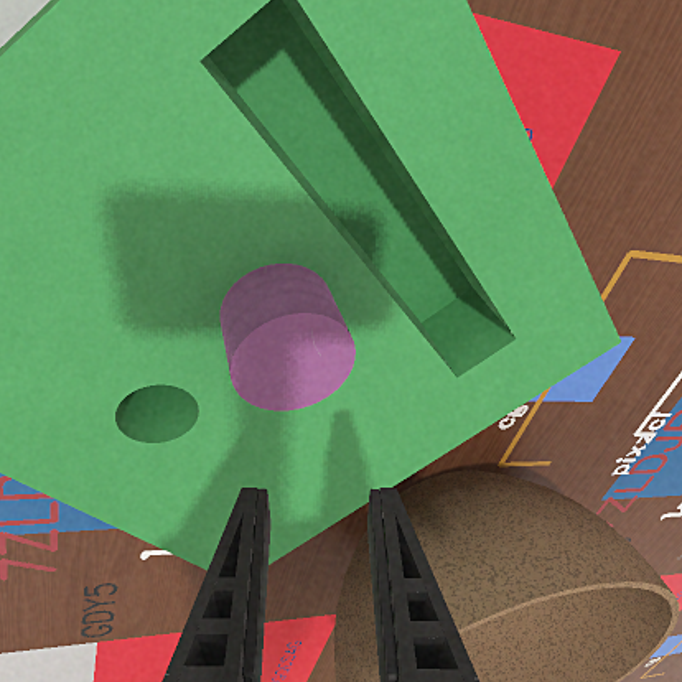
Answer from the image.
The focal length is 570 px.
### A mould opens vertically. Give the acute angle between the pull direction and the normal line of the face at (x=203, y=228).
0°

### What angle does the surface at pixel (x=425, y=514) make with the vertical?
29°

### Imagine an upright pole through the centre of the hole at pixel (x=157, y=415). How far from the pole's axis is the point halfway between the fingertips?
39 millimeters

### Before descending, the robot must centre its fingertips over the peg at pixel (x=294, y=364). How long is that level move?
10 millimeters

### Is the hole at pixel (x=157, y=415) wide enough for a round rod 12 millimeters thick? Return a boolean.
True

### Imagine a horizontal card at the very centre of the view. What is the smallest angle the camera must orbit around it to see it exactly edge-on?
47°

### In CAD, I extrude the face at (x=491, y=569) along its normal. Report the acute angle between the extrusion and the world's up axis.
84°

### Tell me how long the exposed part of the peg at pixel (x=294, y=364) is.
21 millimeters

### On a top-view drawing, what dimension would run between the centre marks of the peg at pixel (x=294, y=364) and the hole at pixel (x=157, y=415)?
46 millimeters

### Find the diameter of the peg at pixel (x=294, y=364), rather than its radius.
30 millimeters

